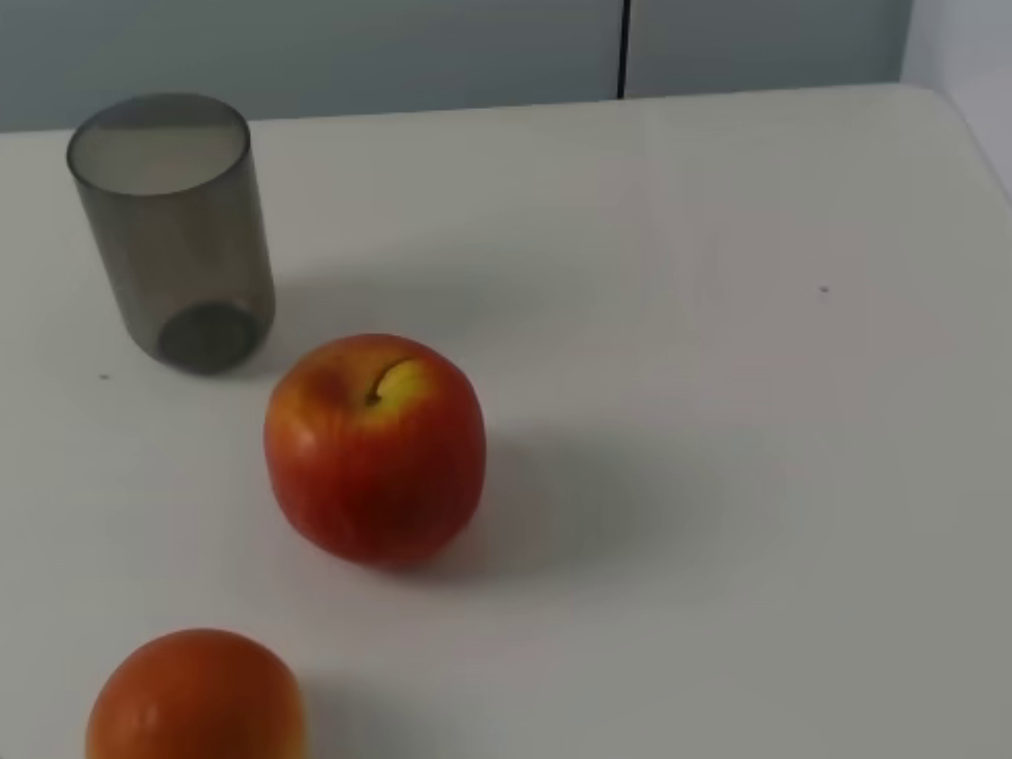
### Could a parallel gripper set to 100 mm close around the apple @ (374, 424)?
Yes

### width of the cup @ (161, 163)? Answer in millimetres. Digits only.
64

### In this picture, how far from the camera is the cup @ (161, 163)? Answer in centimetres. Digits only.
50.7

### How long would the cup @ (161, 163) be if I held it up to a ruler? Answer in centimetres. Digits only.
11.0

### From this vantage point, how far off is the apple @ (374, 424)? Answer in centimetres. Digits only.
41.3

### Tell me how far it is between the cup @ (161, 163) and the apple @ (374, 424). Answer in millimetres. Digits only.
170

